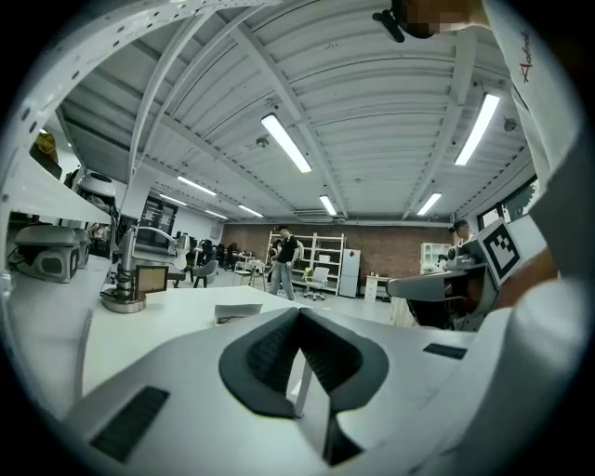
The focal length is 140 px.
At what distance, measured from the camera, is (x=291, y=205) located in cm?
509.2

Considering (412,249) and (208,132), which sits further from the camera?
(412,249)

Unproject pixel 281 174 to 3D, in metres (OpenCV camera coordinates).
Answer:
(-0.346, -1.468, 3.208)

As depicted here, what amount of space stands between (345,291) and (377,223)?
8.406ft

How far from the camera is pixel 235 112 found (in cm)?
158.5

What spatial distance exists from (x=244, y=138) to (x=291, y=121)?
95.8 cm

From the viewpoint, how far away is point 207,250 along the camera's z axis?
411.7cm

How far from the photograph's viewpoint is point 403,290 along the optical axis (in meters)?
0.139

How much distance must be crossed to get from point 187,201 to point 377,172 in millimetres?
6089

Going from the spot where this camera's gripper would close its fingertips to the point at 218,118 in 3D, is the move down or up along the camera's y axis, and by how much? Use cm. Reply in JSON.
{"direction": "up", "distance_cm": 189.7}

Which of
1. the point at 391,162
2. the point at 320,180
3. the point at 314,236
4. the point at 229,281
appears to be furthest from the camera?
the point at 314,236

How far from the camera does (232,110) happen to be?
1.533 meters

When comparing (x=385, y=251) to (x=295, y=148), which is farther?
(x=385, y=251)

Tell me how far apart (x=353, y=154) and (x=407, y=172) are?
1224 mm

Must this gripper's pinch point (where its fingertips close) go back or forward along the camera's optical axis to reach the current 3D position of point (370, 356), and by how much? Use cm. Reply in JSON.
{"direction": "back", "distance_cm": 6.2}

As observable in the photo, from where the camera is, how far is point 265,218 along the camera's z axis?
586.2cm

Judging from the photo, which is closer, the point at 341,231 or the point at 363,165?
the point at 363,165

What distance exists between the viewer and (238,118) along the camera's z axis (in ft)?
5.549

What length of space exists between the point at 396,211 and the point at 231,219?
6.411 m

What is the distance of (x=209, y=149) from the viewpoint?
2228mm

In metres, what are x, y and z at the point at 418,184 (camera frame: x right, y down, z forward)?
(2.742, -1.127, 2.422)

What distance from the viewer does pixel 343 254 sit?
4428 mm

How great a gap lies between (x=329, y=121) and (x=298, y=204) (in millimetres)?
3299

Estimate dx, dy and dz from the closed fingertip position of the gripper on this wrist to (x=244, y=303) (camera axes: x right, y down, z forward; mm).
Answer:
(-246, 270, 490)

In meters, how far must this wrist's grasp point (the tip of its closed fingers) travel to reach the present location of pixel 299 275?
5.243

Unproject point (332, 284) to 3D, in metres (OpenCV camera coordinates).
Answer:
(1.256, 1.678, 4.554)

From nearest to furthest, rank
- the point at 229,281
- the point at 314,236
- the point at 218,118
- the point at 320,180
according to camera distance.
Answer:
the point at 218,118
the point at 320,180
the point at 229,281
the point at 314,236
